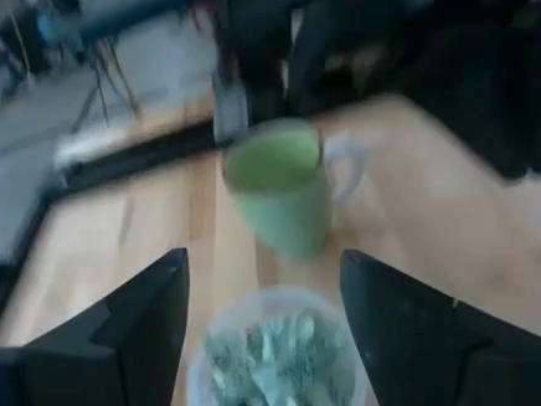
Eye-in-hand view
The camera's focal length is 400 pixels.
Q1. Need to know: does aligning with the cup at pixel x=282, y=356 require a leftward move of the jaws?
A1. no

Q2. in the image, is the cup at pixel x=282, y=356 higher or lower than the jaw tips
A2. lower

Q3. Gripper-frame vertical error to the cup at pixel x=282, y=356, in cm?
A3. down: 10.8 centimetres

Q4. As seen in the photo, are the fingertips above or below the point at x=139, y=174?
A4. below

